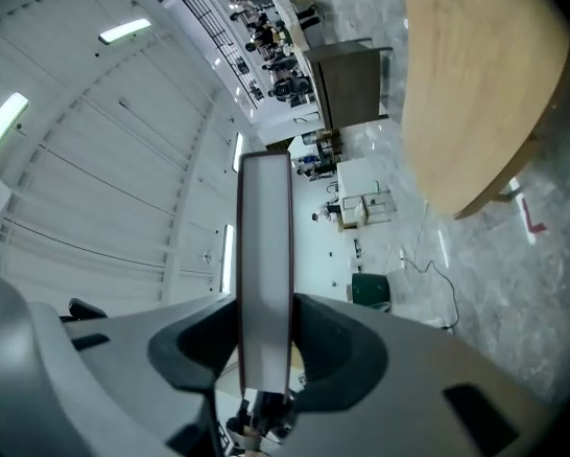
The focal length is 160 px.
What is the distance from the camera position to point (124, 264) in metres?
1.101

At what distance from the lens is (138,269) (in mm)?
1236

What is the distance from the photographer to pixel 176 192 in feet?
6.005

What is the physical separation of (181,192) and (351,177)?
268.3 cm

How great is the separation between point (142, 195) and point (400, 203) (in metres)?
2.996

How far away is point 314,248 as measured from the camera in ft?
18.016

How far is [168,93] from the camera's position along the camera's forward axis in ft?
5.190

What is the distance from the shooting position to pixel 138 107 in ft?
3.834

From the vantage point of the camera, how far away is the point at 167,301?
1394mm

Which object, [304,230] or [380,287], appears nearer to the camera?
[380,287]

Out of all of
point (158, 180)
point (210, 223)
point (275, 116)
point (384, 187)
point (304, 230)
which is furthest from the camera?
point (304, 230)

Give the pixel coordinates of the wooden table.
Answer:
(474, 66)

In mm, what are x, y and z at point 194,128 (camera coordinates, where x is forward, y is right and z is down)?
(2180, -1558, -1751)

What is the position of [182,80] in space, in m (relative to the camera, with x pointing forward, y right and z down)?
(1.793, -1.811, -2.685)

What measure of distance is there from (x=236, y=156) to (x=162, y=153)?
1.540 meters

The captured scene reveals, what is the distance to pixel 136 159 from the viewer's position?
49.38 inches

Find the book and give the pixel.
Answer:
(264,256)

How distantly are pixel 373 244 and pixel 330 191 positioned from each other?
99.75 inches

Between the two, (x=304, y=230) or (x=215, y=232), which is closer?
(x=215, y=232)
